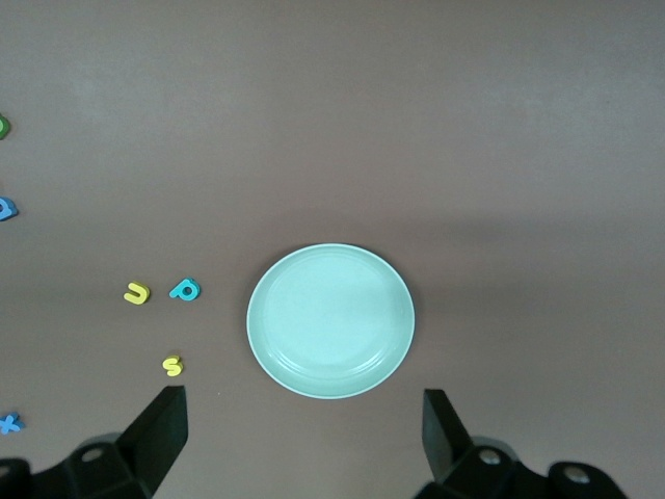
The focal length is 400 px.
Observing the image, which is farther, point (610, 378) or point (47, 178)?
point (610, 378)

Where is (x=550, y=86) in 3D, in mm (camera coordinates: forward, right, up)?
(439, 237, 181)

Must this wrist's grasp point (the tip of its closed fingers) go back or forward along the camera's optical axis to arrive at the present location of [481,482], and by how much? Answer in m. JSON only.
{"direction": "back", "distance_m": 0.069}

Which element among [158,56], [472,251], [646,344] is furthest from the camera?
[646,344]

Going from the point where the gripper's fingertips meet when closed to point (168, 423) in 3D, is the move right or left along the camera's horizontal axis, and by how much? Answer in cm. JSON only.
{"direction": "left", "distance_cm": 4.5}

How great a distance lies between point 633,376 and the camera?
53.0cm

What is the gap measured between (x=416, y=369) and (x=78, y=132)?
48.6 cm

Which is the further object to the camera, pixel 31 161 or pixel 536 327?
pixel 536 327

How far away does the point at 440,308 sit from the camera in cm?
49.9

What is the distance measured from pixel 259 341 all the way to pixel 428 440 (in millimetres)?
370

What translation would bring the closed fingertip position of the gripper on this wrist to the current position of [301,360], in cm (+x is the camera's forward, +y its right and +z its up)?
(34.2, -3.1, -7.7)

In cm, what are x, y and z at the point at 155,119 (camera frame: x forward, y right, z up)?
(43.5, -19.6, 14.4)

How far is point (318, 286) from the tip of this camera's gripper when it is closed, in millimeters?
322

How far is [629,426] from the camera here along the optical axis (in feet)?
1.799

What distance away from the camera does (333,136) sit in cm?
44.5

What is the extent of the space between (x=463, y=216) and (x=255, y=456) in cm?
42.0

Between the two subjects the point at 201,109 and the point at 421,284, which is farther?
the point at 421,284

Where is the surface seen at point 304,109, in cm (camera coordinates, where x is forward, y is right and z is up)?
(43.7, -3.3, 15.4)

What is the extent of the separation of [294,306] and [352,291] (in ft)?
0.239

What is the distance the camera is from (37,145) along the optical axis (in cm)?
43.8

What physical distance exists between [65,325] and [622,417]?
2.427ft

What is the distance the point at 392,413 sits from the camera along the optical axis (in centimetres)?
53.4

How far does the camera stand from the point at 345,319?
49.6 cm

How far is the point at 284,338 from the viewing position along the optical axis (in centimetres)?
49.9

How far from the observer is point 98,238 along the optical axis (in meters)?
0.465

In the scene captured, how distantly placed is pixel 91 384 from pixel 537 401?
23.04 inches

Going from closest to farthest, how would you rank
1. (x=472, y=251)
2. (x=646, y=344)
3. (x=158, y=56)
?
1. (x=158, y=56)
2. (x=472, y=251)
3. (x=646, y=344)
